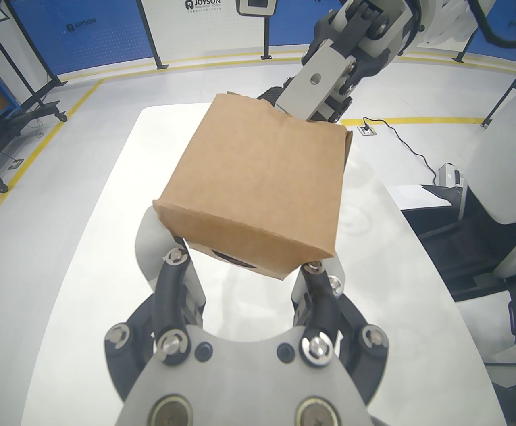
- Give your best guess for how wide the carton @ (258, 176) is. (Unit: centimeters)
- ~7.6 centimeters
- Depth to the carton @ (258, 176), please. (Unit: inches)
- ~3.5 inches
